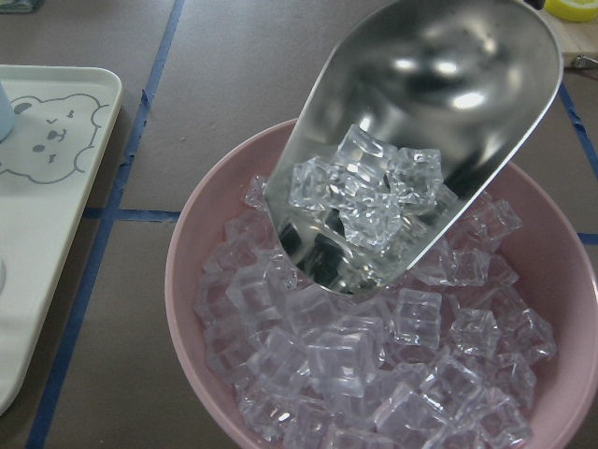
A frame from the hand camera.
What is the distance between the camera and the ice located at (418,309)? A rough figure will do.
Answer:
Looks like 23 cm.
teleop here, will the ice located at (418,309) fit between the pads at 1 cm open? Answer yes or no.
Answer:
no
